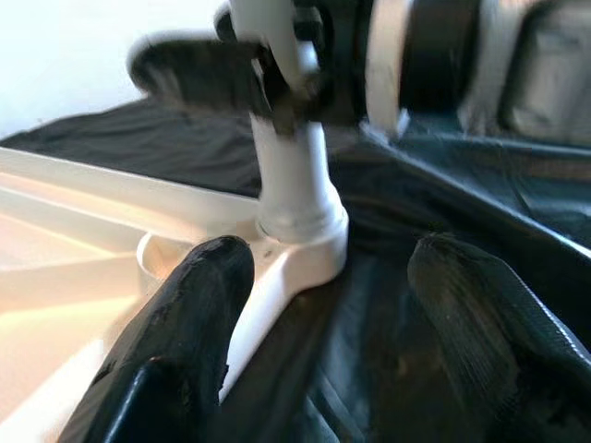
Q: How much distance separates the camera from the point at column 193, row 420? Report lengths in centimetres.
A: Around 6.4 centimetres.
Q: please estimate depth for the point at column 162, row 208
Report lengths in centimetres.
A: Around 30.4 centimetres.
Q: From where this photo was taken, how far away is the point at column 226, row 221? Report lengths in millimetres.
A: Around 277 millimetres.
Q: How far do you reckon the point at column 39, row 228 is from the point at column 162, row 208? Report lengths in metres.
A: Around 0.113 metres.
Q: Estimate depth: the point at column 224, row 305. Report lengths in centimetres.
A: Around 8.0 centimetres.
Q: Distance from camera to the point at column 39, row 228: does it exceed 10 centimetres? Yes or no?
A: Yes.
